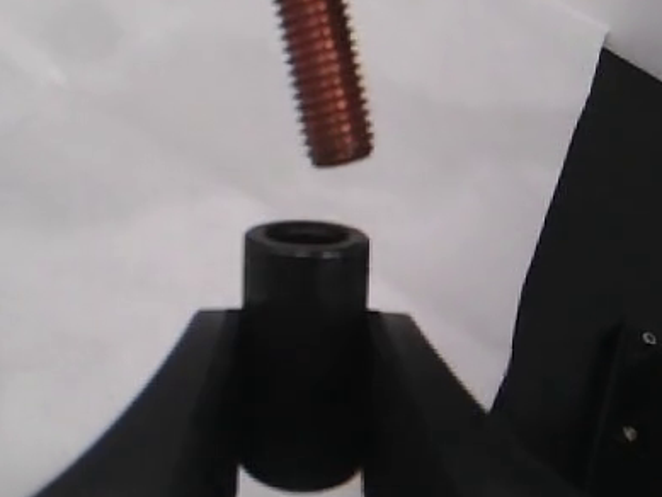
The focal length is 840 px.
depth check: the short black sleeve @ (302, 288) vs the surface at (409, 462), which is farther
The short black sleeve @ (302, 288).
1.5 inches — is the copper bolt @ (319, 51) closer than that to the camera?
No.
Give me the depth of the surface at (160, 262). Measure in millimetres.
435 millimetres.
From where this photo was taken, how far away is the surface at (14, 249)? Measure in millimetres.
411 millimetres.
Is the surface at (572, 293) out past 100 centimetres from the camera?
No.
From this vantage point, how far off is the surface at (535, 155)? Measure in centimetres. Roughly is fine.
58 centimetres.
